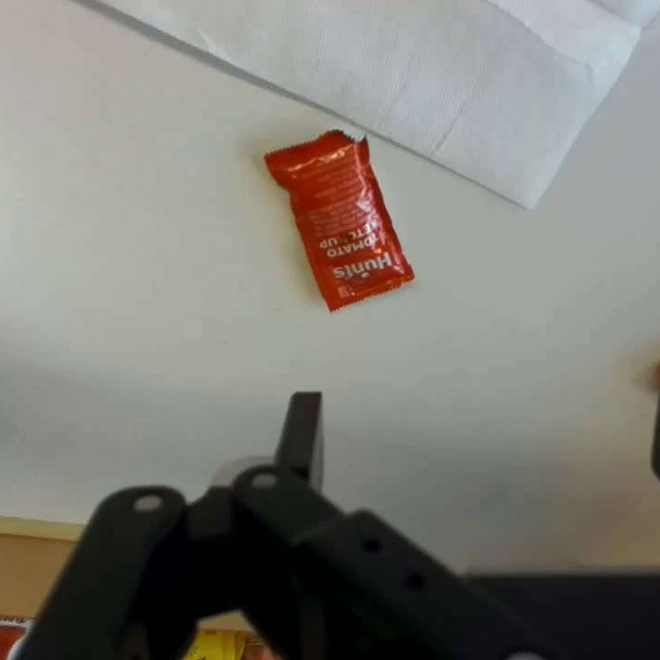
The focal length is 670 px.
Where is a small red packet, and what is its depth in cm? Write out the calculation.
Location: (320, 168)
Opposite edges: (312, 141), (369, 296)
Apparent span = √((369 − 312)² + (296 − 141)²) = 165 px
True span ≈ 6.4 cm
Distance from the camera = focal length × true span ÷ apparent span = 670 × 6.4 ÷ 165 = 26.0 cm
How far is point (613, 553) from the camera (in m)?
0.383
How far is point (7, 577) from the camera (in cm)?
27.2
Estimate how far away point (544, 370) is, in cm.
31.1
